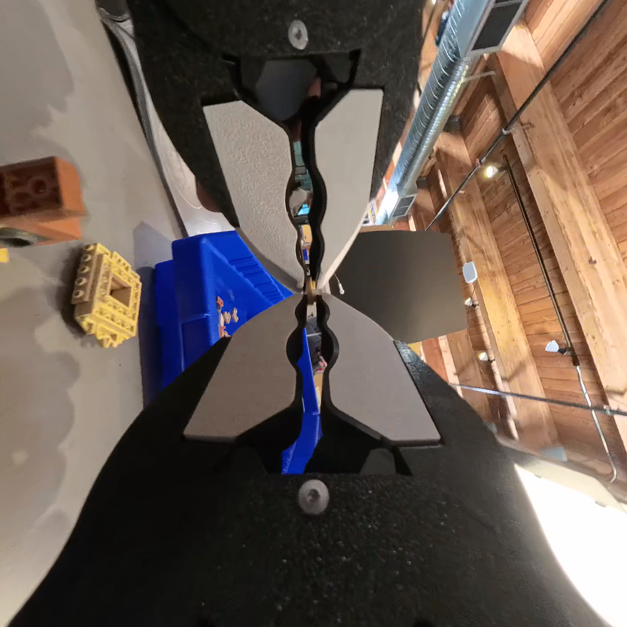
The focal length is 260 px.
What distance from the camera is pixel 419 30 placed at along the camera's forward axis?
0.09 m

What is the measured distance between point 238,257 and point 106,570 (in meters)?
0.23

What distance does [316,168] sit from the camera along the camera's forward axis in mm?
105

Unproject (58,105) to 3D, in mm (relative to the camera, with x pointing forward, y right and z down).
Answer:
(155, -150, -122)

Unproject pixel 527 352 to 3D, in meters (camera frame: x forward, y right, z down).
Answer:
(3.212, 2.618, 0.480)

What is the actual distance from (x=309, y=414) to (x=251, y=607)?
0.41m

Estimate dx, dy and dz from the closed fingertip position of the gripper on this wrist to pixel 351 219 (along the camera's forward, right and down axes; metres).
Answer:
(-0.021, 0.018, -0.035)

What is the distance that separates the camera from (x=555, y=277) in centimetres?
274.5

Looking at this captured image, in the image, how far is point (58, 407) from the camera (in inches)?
4.94

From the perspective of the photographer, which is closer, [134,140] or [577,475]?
[134,140]

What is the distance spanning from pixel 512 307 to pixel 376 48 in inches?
160.58

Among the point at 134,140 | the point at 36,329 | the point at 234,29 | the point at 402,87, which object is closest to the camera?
the point at 234,29

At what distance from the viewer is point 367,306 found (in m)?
0.62

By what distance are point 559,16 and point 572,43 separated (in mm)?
1138

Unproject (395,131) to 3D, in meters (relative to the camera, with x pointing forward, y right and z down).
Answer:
(0.105, 0.033, -0.073)

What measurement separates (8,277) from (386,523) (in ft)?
0.55

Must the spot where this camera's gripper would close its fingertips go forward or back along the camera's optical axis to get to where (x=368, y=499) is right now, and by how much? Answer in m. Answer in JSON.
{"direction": "back", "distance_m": 0.095}

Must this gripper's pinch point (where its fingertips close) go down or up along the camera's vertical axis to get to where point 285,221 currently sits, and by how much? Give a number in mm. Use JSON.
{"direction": "up", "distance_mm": 32}

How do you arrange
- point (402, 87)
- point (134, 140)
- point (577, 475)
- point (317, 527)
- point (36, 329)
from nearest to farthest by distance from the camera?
point (317, 527) → point (402, 87) → point (36, 329) → point (134, 140) → point (577, 475)

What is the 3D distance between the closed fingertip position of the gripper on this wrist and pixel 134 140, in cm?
22.3

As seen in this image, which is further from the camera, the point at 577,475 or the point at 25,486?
the point at 577,475

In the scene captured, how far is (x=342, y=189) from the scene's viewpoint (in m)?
0.11

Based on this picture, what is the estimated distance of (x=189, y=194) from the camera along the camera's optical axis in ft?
1.02

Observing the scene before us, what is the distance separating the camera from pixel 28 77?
139 mm

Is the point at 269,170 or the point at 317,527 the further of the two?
the point at 269,170

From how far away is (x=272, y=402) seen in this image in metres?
0.07

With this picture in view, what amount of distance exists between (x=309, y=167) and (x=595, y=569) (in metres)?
0.76
